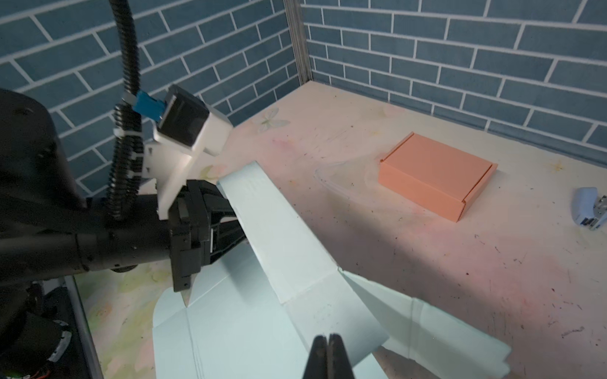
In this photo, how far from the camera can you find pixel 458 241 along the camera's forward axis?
0.345m

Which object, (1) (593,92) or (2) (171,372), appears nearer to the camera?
(2) (171,372)

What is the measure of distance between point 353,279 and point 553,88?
52.6 cm

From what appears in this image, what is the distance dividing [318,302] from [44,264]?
194mm

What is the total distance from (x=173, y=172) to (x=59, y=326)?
0.333 metres

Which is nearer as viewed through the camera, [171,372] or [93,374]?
[171,372]

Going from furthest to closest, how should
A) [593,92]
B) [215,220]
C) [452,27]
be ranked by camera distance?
[452,27] → [593,92] → [215,220]

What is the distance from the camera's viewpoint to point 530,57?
410mm

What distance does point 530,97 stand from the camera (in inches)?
17.17

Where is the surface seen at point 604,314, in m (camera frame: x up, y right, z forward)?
(-0.133, 0.344, 0.247)

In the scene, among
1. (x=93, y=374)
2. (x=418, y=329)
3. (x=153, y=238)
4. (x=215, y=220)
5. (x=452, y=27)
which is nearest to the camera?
(x=418, y=329)

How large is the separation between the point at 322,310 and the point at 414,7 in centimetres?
60.0

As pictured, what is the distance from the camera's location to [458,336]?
0.115 m

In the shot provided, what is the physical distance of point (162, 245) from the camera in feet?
0.715

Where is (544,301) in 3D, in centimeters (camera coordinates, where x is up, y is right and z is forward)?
(-12.7, 29.2, 27.0)

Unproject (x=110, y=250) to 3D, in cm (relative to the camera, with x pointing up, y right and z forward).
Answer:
(-4.4, -14.6, 20.1)

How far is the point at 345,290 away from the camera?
132mm

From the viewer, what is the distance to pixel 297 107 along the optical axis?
0.716 metres

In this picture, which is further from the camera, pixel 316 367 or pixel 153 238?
pixel 153 238

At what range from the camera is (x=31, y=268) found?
18.2cm

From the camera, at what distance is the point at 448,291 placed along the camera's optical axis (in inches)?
11.90

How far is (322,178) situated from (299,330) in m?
0.387

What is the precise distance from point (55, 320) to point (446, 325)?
524 millimetres
